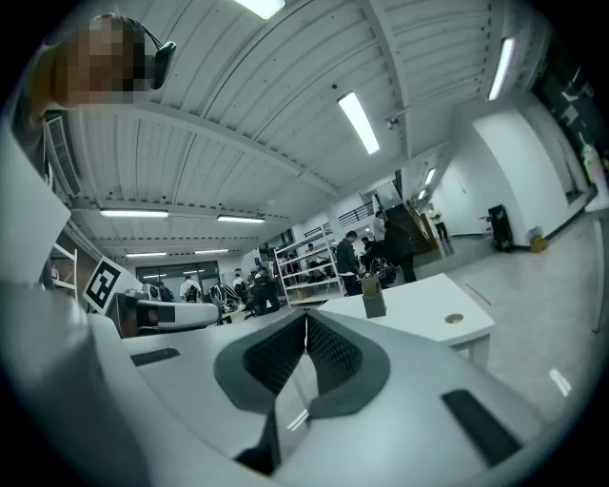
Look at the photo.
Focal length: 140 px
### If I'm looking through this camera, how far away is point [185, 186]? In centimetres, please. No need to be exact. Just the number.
201

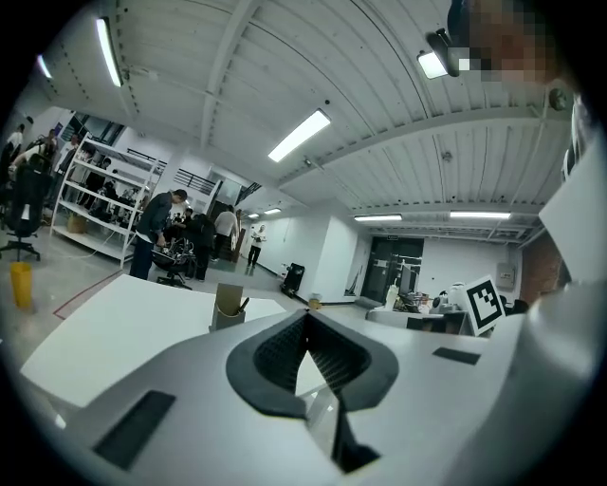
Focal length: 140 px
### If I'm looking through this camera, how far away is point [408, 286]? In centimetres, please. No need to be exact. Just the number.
176

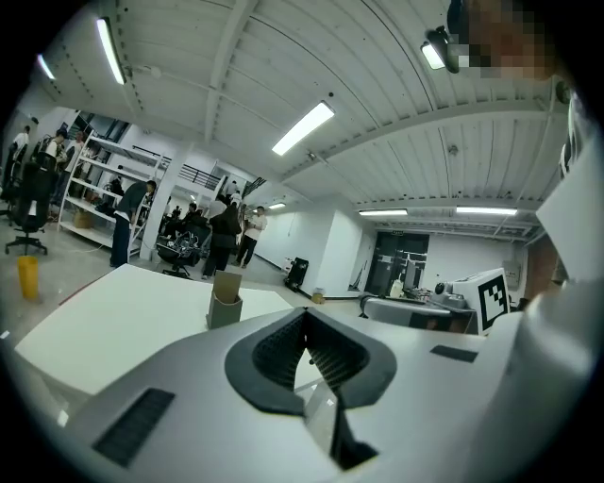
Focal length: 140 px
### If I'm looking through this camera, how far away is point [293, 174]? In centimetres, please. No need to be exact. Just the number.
302

